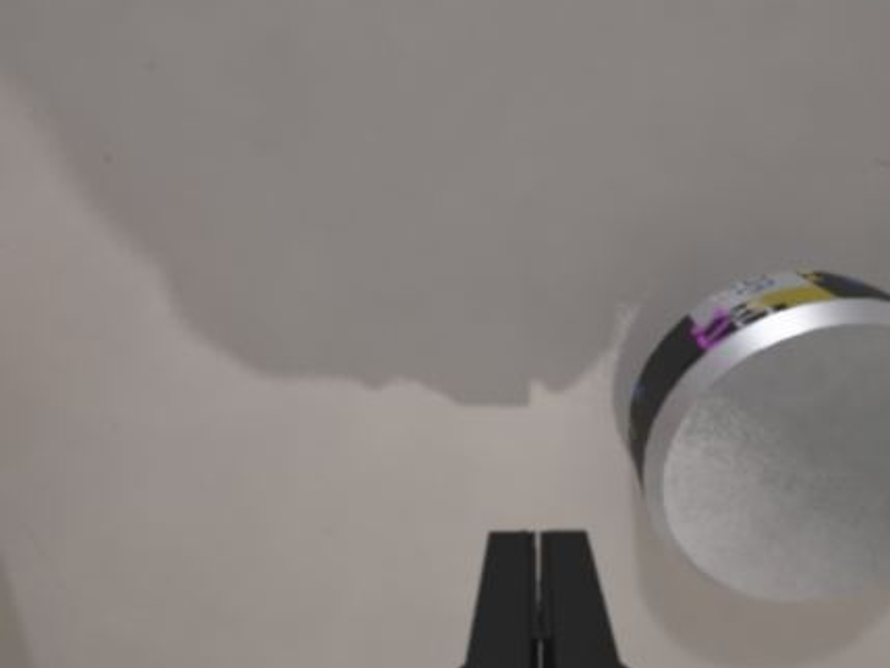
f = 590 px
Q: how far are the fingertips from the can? About 7.1 centimetres straight-line.
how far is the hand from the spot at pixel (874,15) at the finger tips Around 14.3 centimetres, I'd say.
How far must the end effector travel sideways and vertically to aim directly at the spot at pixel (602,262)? You'd go 1.9 centimetres right and 4.6 centimetres up.
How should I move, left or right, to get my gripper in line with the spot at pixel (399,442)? For the spot at pixel (399,442), it's left.
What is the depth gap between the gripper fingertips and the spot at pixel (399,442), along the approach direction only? Roughly 6.5 centimetres.
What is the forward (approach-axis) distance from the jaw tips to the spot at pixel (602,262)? Estimated 6.4 centimetres.
